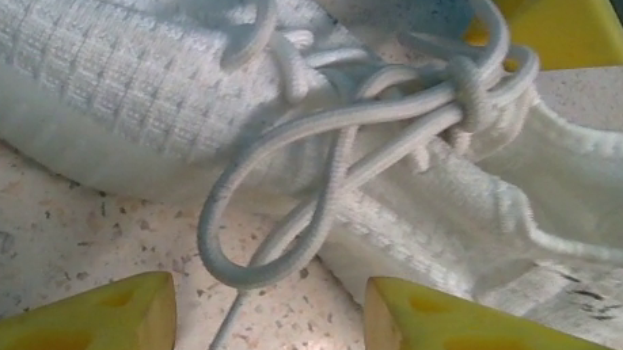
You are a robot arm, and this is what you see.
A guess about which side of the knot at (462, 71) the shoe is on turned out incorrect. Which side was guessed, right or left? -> right
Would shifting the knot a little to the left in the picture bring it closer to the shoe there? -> yes
